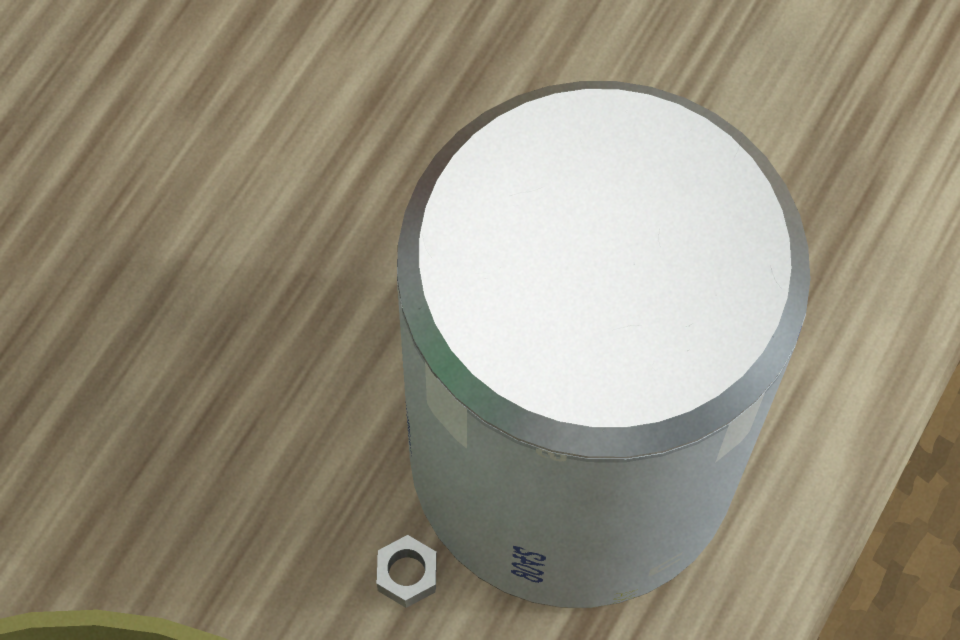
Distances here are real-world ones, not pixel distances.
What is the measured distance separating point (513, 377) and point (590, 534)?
0.054 metres

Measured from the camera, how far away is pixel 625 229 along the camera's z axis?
1.168 ft

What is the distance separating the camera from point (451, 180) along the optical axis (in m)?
0.360

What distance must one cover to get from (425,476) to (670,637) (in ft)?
0.226

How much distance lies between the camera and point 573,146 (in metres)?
0.362

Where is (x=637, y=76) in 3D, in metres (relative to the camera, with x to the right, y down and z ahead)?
(0.039, -0.060, 0.494)

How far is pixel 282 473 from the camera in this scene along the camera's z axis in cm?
45.3

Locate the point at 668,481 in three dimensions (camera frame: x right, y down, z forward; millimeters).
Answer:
(34, 29, 363)

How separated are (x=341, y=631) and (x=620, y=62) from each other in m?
0.158

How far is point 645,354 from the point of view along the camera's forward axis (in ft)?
1.138

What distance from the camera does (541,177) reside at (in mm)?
360

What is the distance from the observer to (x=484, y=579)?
438mm

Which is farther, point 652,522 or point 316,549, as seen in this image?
point 316,549

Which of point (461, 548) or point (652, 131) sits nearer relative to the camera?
point (652, 131)

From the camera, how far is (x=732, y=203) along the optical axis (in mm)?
358

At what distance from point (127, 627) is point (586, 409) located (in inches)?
3.98

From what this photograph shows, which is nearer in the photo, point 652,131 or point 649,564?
point 652,131

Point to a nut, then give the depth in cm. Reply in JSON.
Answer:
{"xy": [406, 551], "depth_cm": 44.1}
